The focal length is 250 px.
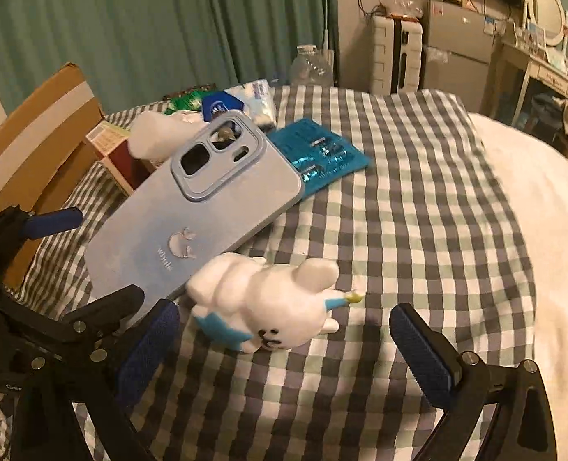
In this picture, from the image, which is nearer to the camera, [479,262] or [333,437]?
[333,437]

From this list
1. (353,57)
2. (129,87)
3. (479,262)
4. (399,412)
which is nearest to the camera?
(399,412)

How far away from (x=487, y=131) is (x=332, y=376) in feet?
0.96

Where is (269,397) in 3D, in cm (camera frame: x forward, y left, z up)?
(11.0, 0.8, -8.6)

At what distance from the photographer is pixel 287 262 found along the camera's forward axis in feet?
0.50

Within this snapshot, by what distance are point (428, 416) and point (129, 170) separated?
233 millimetres

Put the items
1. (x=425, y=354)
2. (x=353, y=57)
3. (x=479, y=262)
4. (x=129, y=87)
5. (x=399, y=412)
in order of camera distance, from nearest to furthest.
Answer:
(x=425, y=354)
(x=399, y=412)
(x=479, y=262)
(x=129, y=87)
(x=353, y=57)

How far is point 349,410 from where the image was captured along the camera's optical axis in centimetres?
10.0

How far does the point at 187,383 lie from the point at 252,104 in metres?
0.24

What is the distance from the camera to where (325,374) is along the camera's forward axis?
0.11 m

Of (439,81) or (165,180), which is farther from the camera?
(439,81)

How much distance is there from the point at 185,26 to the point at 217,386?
6.194 feet

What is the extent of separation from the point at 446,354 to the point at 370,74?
4.876 feet

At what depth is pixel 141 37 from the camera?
0.92m

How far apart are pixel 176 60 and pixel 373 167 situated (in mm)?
1686

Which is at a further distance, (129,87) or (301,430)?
(129,87)

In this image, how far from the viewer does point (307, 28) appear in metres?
1.34

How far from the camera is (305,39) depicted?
1.41m

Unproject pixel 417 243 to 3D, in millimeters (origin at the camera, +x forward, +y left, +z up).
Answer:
(146, -85, -8)

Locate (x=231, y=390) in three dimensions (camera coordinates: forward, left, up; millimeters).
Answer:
(113, 28, -85)

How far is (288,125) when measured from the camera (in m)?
0.23

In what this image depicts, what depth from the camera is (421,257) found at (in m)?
0.14

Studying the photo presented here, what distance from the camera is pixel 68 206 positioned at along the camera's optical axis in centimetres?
23.1
